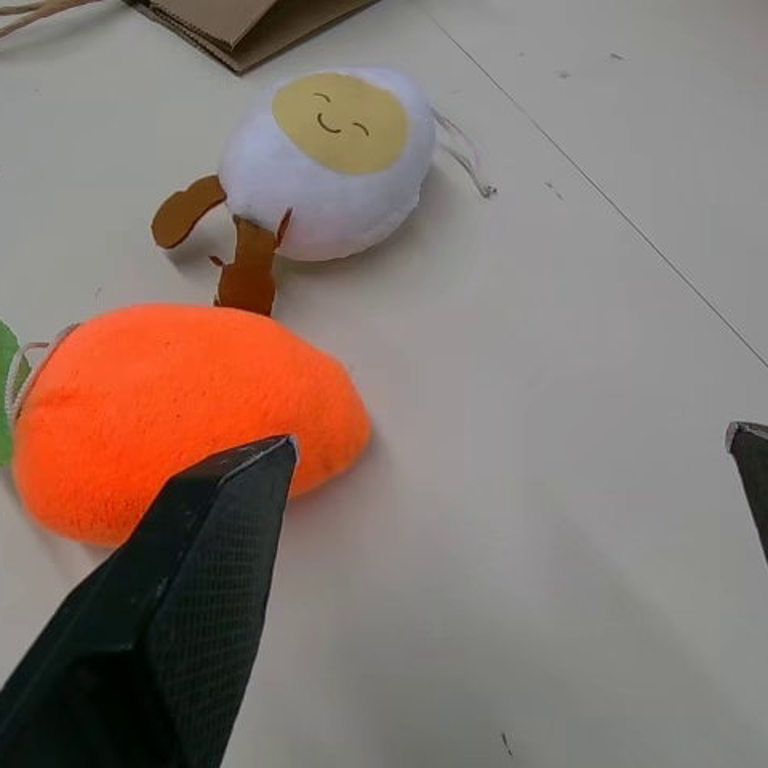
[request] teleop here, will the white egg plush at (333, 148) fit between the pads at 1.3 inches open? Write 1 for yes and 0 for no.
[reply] 0
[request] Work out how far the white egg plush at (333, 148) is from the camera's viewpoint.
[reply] Approx. 8.7 inches.
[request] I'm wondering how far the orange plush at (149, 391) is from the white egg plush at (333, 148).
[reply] Approx. 4.4 inches.
